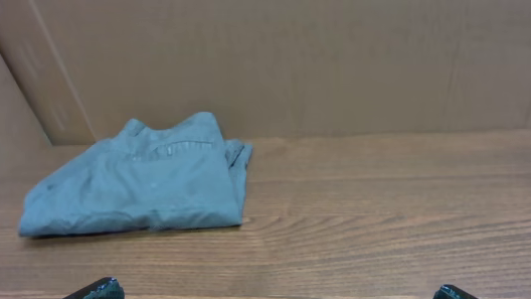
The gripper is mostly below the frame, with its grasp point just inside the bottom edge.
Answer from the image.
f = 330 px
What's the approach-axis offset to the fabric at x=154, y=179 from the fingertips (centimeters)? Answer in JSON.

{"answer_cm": 32.5}

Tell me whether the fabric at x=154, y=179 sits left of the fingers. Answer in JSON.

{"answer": true}

